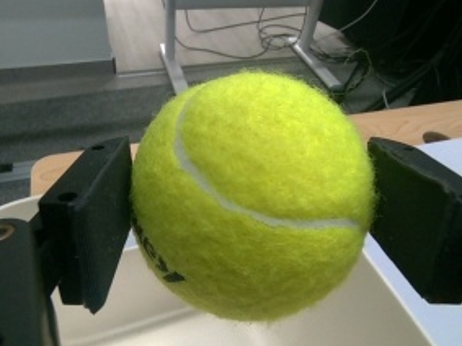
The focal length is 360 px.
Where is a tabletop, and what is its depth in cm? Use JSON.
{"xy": [451, 115], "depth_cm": 57.6}
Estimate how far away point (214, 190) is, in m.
0.064
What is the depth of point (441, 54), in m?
1.439
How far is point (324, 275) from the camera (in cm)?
7.1
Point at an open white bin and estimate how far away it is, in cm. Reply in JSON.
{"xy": [369, 340], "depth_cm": 17.8}
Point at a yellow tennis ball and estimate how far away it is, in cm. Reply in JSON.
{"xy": [255, 193], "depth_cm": 6.3}
